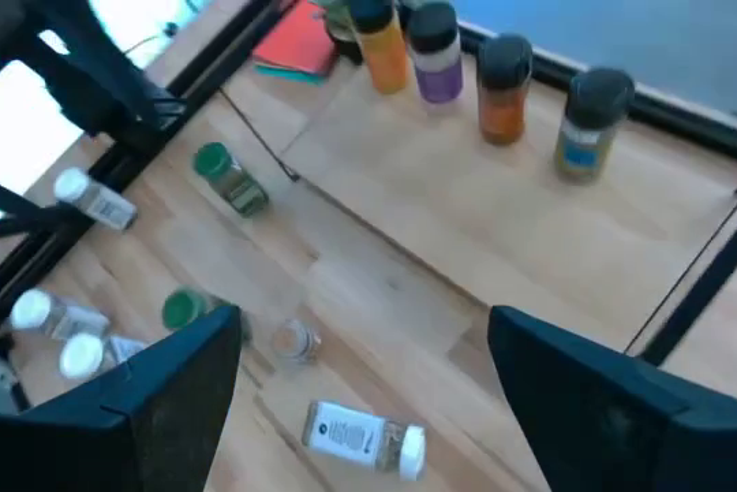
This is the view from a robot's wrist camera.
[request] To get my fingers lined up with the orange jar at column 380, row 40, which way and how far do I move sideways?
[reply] Right 4.5 centimetres.
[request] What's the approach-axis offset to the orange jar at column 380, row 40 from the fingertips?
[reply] About 40.4 centimetres.
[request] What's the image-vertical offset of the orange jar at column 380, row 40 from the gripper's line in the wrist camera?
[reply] Up 9.6 centimetres.
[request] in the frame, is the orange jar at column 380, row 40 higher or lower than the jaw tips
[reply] Higher.
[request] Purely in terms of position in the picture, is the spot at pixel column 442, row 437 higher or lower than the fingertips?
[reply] Lower.
